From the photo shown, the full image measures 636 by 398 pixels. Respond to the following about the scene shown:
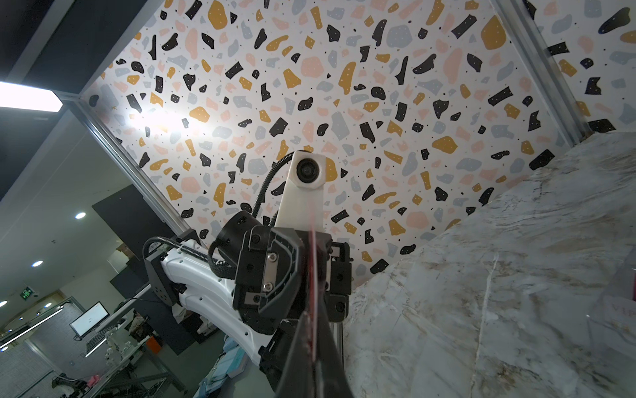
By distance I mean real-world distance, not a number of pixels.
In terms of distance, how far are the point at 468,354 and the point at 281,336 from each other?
0.974 feet

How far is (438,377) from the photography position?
1.066ft

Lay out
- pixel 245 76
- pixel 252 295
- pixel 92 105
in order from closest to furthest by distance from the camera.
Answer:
pixel 252 295 → pixel 245 76 → pixel 92 105

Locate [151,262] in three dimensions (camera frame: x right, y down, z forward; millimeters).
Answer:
(-277, 105, 382)

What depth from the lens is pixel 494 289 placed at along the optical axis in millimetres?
373

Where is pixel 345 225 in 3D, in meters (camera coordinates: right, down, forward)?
(0.100, 0.083, 0.684)

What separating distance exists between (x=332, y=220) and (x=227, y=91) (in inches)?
18.53

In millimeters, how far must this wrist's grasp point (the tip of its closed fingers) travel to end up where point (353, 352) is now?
454

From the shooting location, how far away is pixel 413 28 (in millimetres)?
554

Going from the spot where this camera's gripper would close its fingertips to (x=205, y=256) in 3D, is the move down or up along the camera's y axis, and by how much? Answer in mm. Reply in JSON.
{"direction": "down", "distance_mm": 47}

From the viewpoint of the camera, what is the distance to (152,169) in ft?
2.346

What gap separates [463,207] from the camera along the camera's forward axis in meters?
0.626

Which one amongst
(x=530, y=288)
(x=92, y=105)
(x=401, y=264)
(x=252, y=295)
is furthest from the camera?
(x=92, y=105)

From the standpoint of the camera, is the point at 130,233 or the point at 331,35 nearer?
the point at 331,35

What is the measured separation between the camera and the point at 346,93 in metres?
0.609

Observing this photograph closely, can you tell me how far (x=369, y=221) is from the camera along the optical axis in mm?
672

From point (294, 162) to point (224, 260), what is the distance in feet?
0.544

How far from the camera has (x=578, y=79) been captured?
482 mm

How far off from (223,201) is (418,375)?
0.633 m

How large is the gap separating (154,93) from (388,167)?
0.723 metres

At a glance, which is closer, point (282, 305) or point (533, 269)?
point (282, 305)

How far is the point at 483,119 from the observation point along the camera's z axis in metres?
0.574

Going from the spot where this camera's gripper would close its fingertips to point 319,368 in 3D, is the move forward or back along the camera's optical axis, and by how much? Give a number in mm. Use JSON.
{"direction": "back", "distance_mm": 29}

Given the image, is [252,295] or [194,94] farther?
[194,94]

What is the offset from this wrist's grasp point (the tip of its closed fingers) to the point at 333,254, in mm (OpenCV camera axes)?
(21, 3, 126)

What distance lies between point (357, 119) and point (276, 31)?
0.311 metres

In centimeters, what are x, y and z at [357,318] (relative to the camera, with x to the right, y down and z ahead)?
(10.5, 27.4, 53.4)
